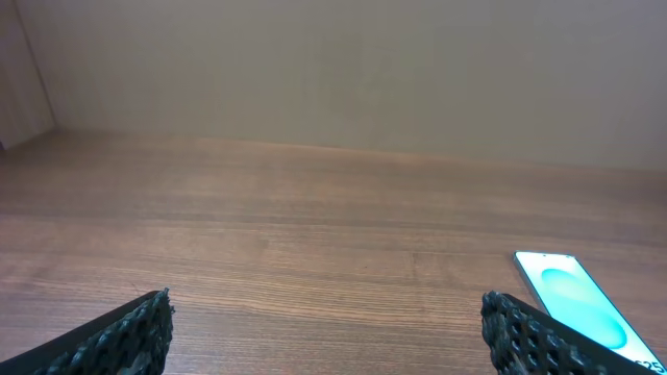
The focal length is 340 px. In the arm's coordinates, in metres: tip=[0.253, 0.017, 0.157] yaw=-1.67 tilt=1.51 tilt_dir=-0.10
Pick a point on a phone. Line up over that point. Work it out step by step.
Phone: pixel (573, 300)
Where the gripper would land: below the image
Offset right in the image ≈ 0.242 m
Offset up in the image ≈ 0.164 m
Image right, in the arm's axes = (cos(yaw), sin(yaw)) = (cos(-1.67), sin(-1.67)) = (-0.099, -0.995)
Image up, in the arm's axes = (-sin(yaw), cos(yaw)) = (0.995, -0.099)
Move = offset right × image right + offset up × image up = 0.242 × (-0.099, -0.995) + 0.164 × (0.995, -0.099) = (0.139, -0.257) m
Target = tip + move = (0.253, 0.017) + (0.139, -0.257) = (0.392, -0.240) m
Length of the move = √(0.139² + (-0.257)²) = 0.292 m
Lined up before the move (within 0.02 m)? 0.292 ≥ 0.02, so no
